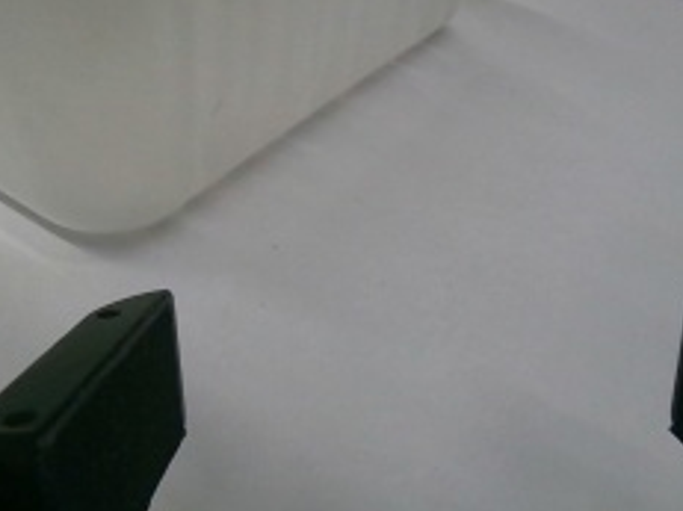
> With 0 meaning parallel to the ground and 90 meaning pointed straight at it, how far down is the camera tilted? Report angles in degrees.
44°.
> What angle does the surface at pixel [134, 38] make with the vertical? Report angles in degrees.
2°.
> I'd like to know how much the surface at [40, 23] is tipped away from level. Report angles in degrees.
88°.
